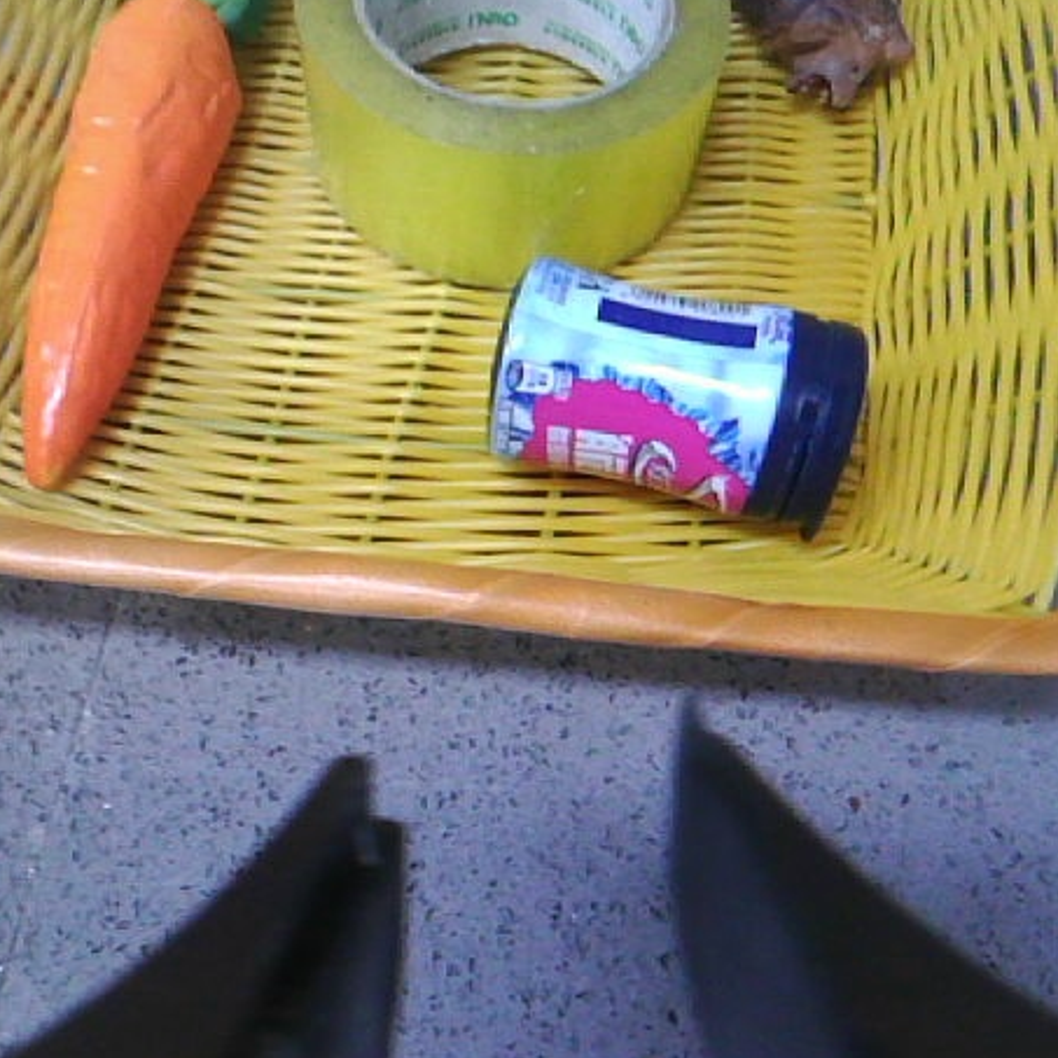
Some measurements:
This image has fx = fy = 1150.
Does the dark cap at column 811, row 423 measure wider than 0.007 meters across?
Yep
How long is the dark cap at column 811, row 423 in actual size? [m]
~0.044 meters
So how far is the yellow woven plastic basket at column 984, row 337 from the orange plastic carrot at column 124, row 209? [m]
~0.210 meters
